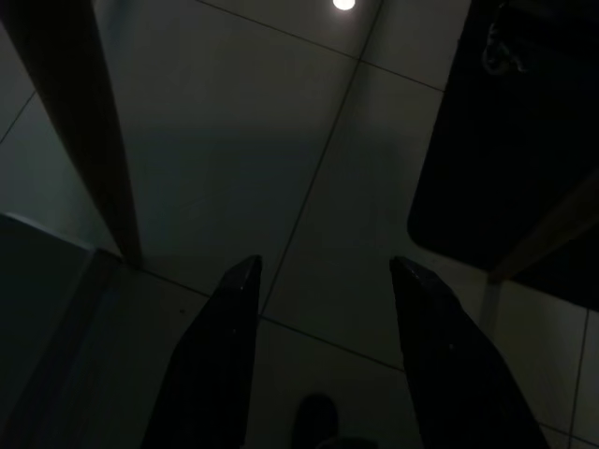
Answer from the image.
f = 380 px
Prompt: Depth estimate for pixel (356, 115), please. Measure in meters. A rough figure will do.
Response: Estimated at 0.82 meters.

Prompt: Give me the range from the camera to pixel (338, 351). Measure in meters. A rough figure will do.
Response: Somewhere near 0.68 meters.

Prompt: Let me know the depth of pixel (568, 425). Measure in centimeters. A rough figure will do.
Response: The camera is 69 centimeters from pixel (568, 425).

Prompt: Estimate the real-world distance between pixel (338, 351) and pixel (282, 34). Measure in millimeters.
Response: My estimate is 691 millimeters.

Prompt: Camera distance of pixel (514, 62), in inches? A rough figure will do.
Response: I'd say 32 inches.

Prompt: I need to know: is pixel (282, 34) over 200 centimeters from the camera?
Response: No.

